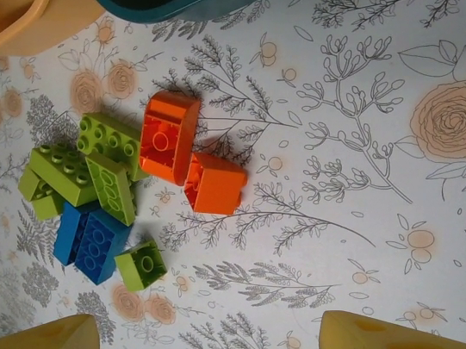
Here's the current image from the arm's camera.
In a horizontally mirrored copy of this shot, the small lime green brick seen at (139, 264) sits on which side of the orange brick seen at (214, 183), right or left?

right

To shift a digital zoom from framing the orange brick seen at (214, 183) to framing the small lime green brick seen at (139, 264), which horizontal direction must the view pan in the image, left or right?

left

